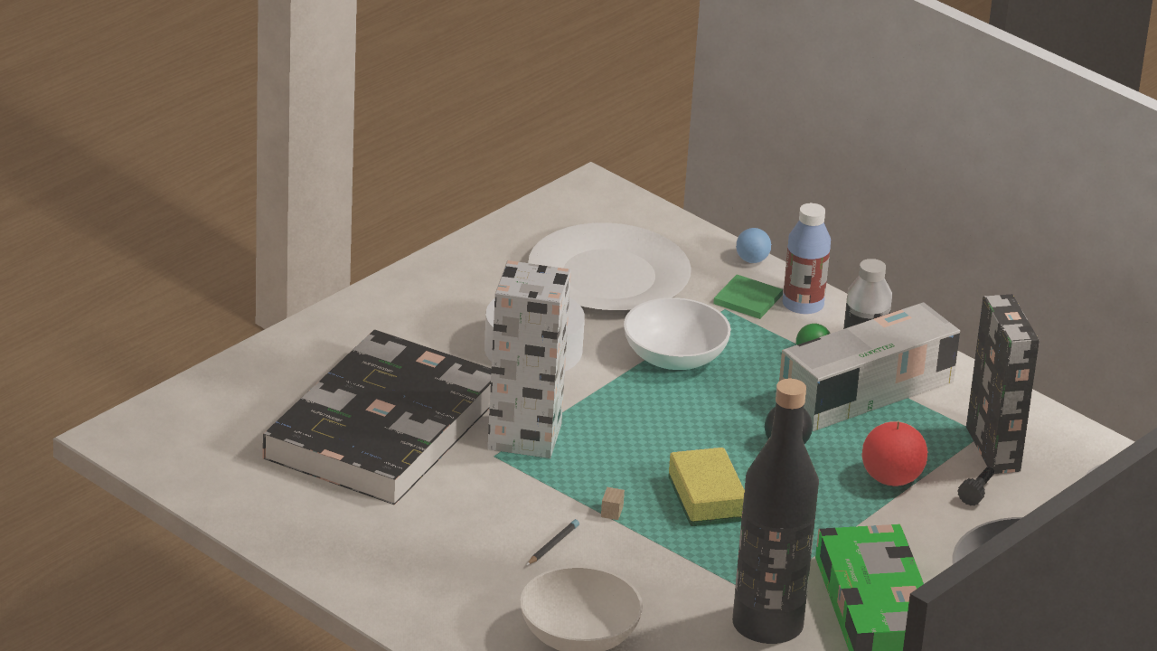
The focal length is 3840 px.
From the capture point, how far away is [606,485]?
13.996 ft

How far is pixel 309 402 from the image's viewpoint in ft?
14.14

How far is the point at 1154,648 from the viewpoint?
3.80 m

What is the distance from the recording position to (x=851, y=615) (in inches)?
158.44

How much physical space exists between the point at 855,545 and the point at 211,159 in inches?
98.33

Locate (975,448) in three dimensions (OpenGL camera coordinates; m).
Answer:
(0.451, -0.140, -4.363)

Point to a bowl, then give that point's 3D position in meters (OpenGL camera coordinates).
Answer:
(580, 608), at (0.002, -0.300, -4.065)

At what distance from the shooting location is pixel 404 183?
636.7cm

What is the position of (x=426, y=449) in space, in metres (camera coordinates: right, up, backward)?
(-0.168, -0.137, -4.252)

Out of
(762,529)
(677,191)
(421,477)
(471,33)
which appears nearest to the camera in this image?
(762,529)

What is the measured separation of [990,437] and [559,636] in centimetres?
62.6

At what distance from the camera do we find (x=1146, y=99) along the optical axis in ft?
14.69

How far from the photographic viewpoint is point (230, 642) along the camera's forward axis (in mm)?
5318

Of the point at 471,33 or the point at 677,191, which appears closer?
the point at 677,191

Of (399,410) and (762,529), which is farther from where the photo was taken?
(399,410)

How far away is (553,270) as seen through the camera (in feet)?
13.91

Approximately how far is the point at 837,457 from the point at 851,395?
0.09 m

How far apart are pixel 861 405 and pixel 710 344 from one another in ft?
0.68
